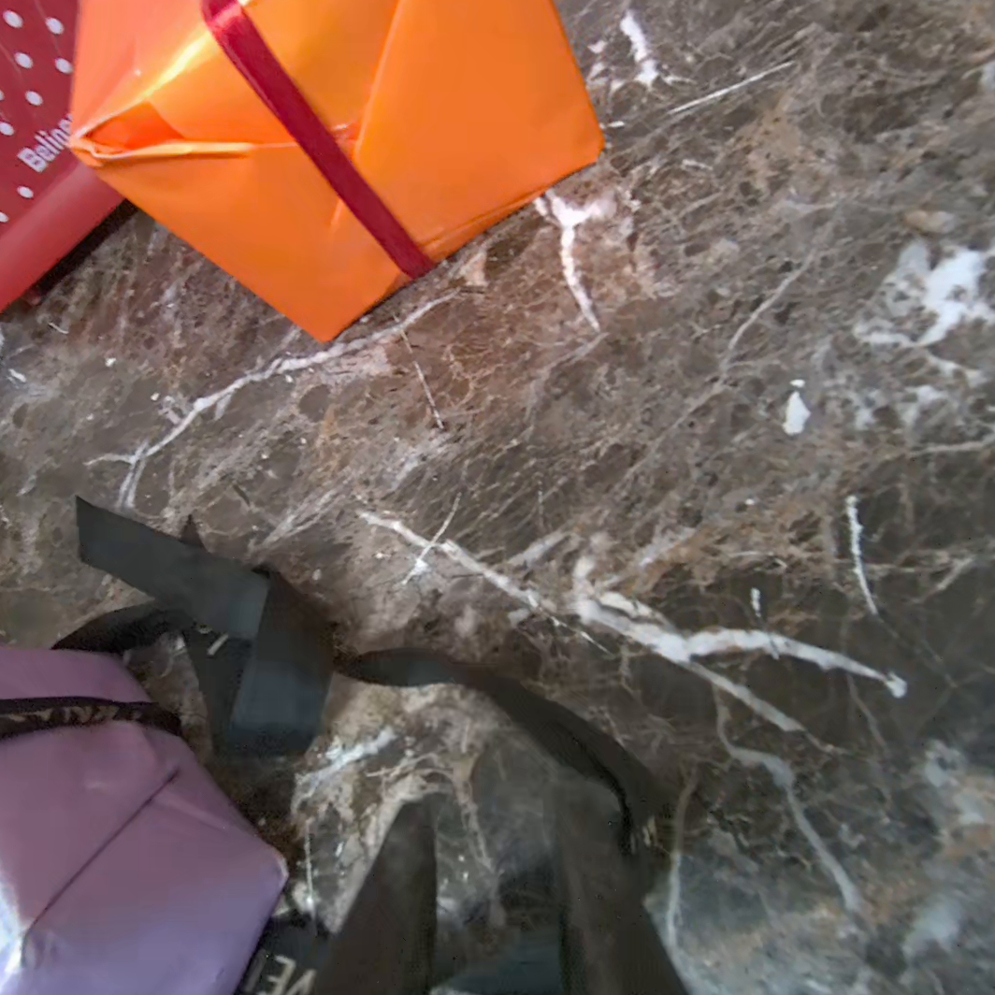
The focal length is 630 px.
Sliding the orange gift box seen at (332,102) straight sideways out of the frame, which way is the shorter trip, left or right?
Left.
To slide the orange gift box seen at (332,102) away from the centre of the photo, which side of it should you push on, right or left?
Right.
